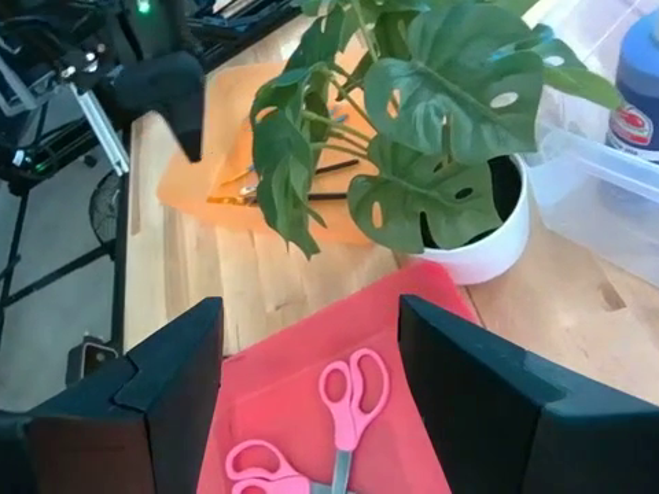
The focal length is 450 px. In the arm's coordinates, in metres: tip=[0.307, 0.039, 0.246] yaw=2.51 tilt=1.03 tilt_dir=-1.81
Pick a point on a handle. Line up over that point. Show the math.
Handle: at (256, 472)
Where the gripper would land: (501, 446)
Gap right in the image ≈ -0.185 m
Gap up in the image ≈ -0.009 m
Image right, in the arm's axes = (cos(yaw), sin(yaw)) = (cos(2.51), sin(2.51)) = (-0.807, 0.590)
Image up, in the arm's axes = (-sin(yaw), cos(yaw)) = (-0.590, -0.807)
Move = gap right × image right + gap up × image up = -0.185 × (-0.807, 0.590) + (-0.009) × (-0.590, -0.807) = (0.155, -0.102) m
New position = tip + move = (0.307, 0.039) + (0.155, -0.102) = (0.462, -0.063) m
Length of the move = √(0.155² + (-0.102)²) = 0.186 m
Already lined up (within 0.02 m)? 0.186 ≥ 0.02, so no
